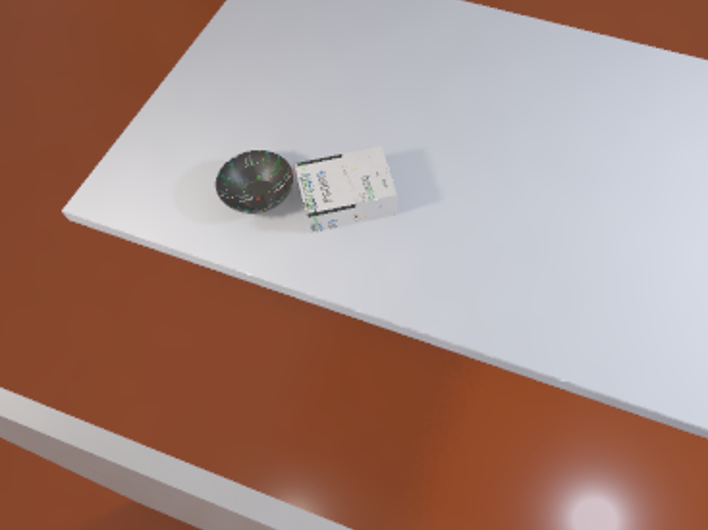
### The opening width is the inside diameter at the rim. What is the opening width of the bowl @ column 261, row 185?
Approximately 12.2 centimetres.

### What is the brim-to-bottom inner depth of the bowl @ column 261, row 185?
Approximately 3.8 centimetres.

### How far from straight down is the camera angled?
Approximately 31°.

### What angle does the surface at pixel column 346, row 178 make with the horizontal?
Approximately 0°.

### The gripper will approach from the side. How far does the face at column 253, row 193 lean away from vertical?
Approximately 88°.

